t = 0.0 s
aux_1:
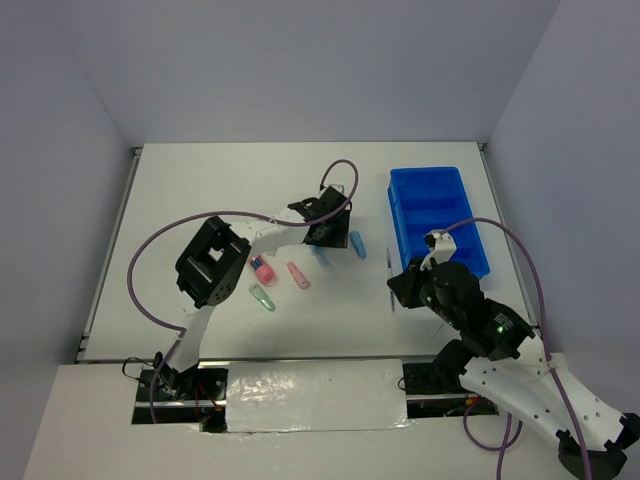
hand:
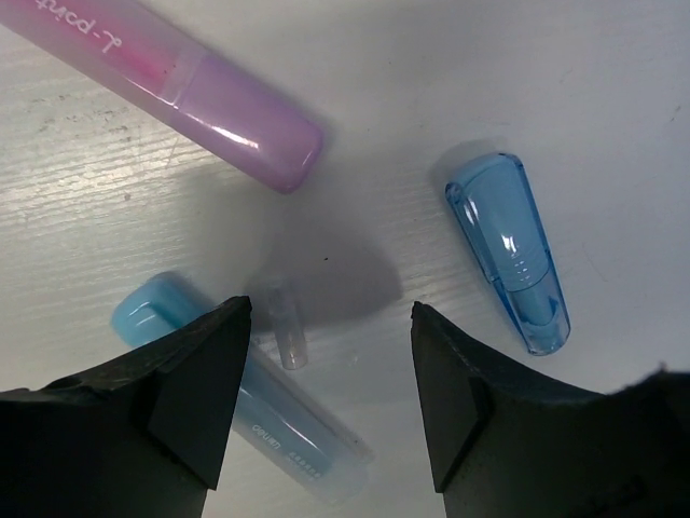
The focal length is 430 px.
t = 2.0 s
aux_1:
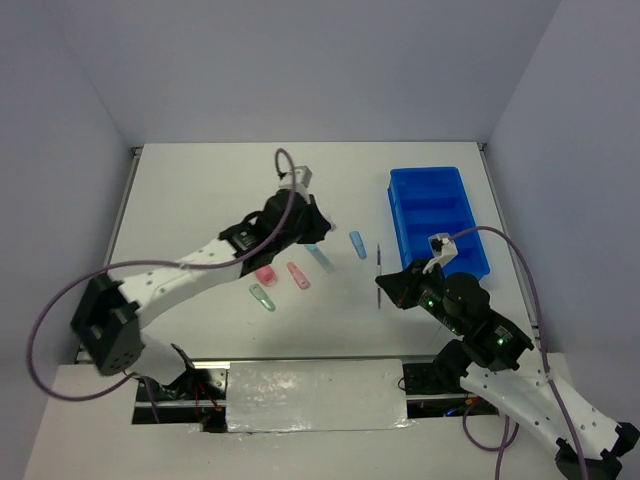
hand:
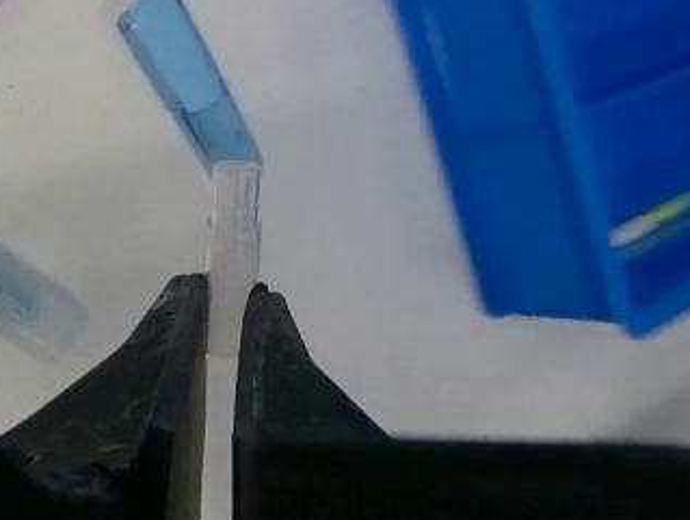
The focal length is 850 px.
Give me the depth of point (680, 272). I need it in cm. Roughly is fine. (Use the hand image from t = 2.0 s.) 39 cm
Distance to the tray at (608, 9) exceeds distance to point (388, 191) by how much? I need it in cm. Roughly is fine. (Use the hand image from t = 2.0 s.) 7 cm
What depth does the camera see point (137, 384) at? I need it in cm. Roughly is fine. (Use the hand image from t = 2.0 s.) 10 cm
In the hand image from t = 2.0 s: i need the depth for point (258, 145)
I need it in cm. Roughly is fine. 35 cm
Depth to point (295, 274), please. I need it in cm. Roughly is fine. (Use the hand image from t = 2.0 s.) 36 cm
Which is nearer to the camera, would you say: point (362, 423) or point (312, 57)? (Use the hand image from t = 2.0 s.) point (362, 423)
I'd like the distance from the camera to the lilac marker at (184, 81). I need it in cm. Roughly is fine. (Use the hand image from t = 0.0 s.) 11 cm
